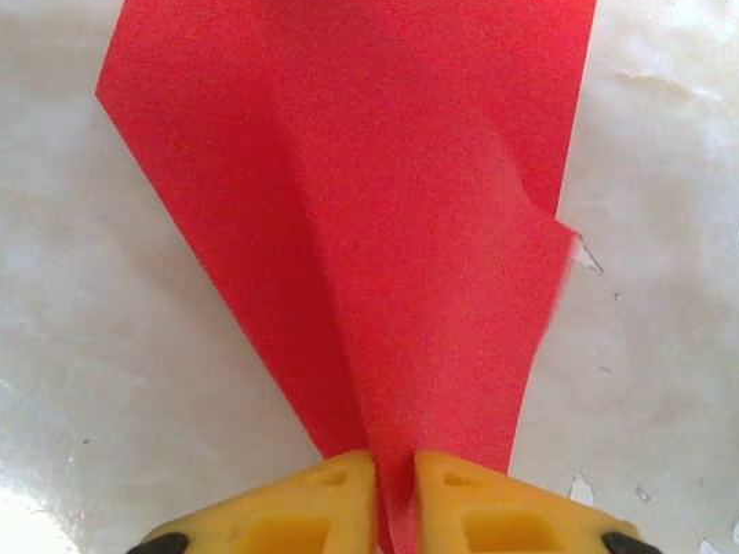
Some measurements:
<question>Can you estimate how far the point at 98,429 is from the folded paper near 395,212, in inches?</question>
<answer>Looks like 2.7 inches.</answer>
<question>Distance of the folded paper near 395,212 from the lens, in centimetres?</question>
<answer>I'd estimate 11.2 centimetres.</answer>
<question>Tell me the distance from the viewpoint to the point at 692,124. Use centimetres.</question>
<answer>Maybe 13.1 centimetres.</answer>
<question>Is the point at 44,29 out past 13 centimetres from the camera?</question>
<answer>Nope</answer>
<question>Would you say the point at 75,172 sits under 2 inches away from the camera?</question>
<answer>Nope</answer>
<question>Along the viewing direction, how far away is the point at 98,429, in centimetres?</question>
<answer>Depth: 10.1 centimetres.</answer>
